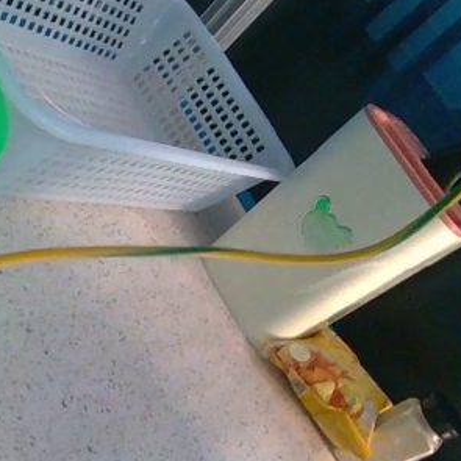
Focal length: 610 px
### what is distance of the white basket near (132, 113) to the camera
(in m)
0.645 meters

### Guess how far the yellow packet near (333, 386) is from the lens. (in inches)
21.1 inches

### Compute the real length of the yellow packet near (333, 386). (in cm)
10.5 centimeters

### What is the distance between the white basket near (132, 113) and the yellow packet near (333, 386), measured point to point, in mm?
350 millimeters

